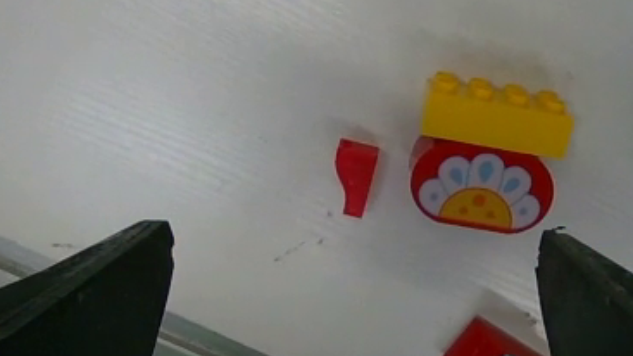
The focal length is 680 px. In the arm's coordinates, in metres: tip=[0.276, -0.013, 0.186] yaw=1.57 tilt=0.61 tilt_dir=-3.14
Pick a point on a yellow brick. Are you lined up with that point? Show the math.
Yellow brick: pixel (478, 113)
Where the gripper would land if it went straight down: (368, 101)
Error right in the picture: about 0.048 m
Error up in the picture: about 0.000 m
Picture right, in the arm's axes = (cos(yaw), sin(yaw)) = (cos(1.57), sin(1.57)) = (0.001, 1.000)
Picture up, in the arm's axes = (-sin(yaw), cos(yaw)) = (-1.000, 0.001)
Move = error right * picture right + error up * picture up = 0.048 * (0.001, 1.000) + 0.000 * (-1.000, 0.001) = (0.000, 0.048) m
Goal = tip + move = (0.276, -0.013) + (0.000, 0.048) = (0.276, 0.035) m
Length of the move = sqrt(0.000^2 + 0.048^2) = 0.048 m
Lined up (within 0.02 m)? 0.048 >= 0.02, so no
